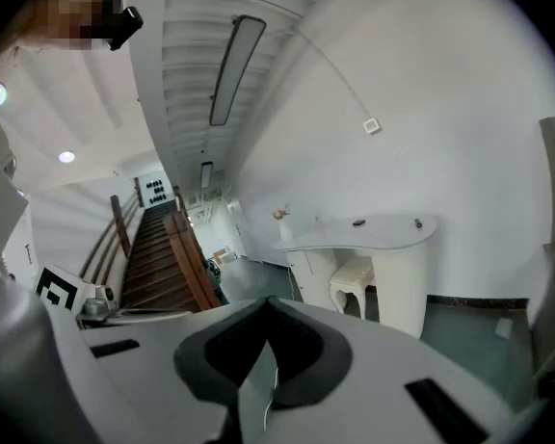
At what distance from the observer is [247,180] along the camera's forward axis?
8.334 feet

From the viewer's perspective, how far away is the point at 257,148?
1.933m

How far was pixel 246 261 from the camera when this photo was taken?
13.486 ft

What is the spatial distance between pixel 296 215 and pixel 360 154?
1.012m

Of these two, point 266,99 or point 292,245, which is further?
point 266,99

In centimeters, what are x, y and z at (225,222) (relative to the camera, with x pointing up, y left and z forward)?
(-3.0, 168.8, 459.2)

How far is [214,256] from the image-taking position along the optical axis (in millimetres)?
4704

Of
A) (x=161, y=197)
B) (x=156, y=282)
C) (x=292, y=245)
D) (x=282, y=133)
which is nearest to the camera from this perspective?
(x=292, y=245)

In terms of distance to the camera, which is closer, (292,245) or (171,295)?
(292,245)

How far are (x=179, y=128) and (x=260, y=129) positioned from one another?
42.96 inches

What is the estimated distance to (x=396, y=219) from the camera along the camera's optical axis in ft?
2.261

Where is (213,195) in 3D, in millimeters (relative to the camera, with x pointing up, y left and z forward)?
(833, 1952, 4172)

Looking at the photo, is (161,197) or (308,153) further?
(161,197)

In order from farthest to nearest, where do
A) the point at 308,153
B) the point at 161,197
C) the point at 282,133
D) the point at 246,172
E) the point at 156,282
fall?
the point at 161,197 > the point at 246,172 > the point at 156,282 > the point at 282,133 > the point at 308,153

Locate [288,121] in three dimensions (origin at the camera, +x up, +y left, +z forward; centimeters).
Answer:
(101.9, -12.1, 131.5)

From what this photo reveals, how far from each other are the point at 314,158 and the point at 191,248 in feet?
4.209

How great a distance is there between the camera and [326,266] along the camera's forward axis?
104.0 cm

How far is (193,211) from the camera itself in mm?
4337

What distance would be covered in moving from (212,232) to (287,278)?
142.44 inches

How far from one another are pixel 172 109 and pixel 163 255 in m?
2.251

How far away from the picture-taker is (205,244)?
15.135 feet

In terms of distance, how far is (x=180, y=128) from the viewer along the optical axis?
1.516 m

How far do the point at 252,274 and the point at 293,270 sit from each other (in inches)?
84.71
